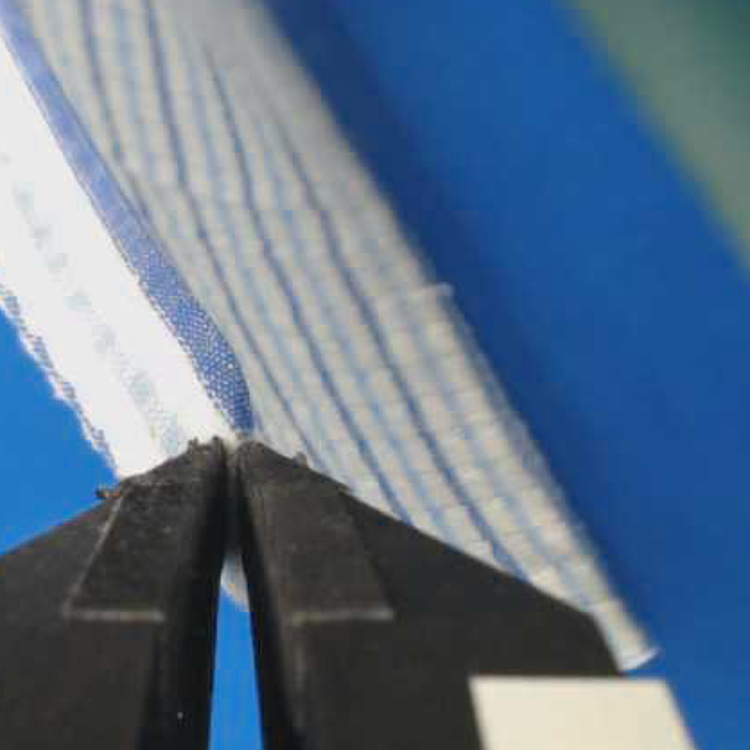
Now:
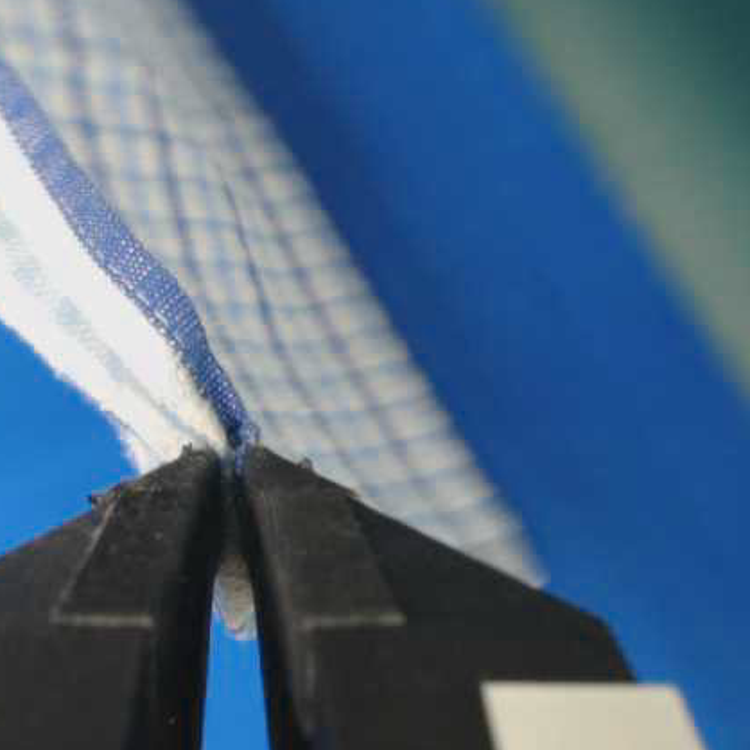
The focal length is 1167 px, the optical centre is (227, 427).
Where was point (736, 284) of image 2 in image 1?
out of view
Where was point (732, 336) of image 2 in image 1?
out of view
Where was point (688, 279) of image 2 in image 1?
out of view
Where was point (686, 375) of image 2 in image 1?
out of view
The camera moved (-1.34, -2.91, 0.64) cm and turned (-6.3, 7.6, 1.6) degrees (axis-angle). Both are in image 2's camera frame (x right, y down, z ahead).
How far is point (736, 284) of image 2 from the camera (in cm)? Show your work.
Same point in image 1: out of view, so can't triangulate
Estimated depth ≈ 40.1 cm
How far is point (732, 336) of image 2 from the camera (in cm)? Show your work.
Same point in image 1: out of view, so can't triangulate
Estimated depth ≈ 40.1 cm
